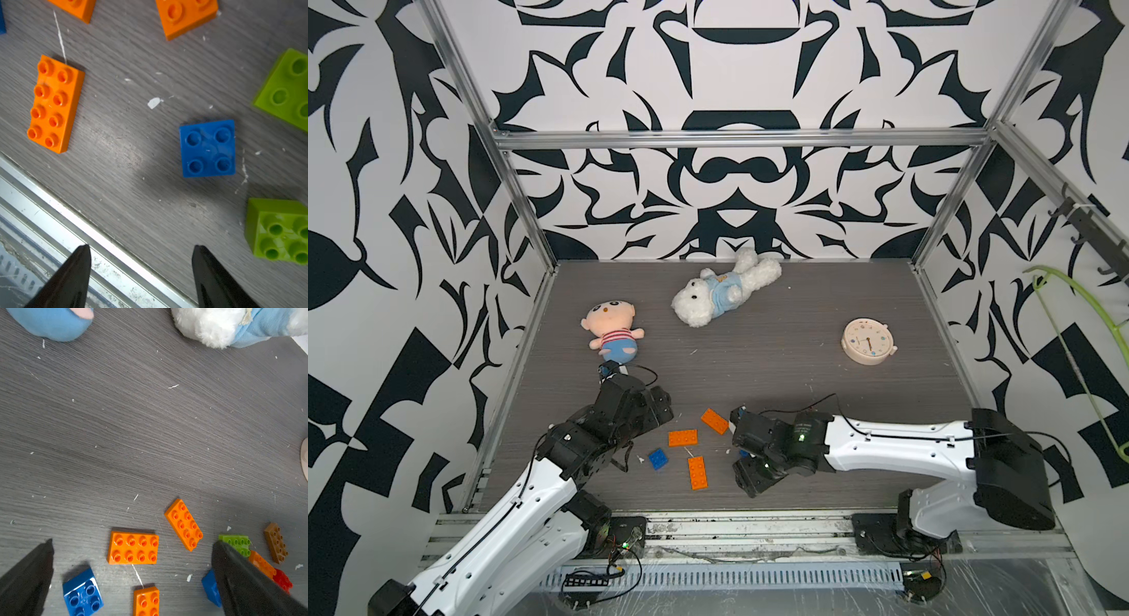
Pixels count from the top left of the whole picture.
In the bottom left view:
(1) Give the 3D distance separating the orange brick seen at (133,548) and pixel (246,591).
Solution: Roughly 15.0 cm in a straight line.
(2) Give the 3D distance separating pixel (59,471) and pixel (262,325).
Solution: Roughly 34.9 cm in a straight line.
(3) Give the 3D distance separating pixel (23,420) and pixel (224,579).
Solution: Roughly 20.7 cm in a straight line.
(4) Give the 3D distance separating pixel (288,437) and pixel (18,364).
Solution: Roughly 55.8 cm in a straight line.
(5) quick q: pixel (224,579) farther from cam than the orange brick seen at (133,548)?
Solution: No.
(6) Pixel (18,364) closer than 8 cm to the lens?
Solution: No.
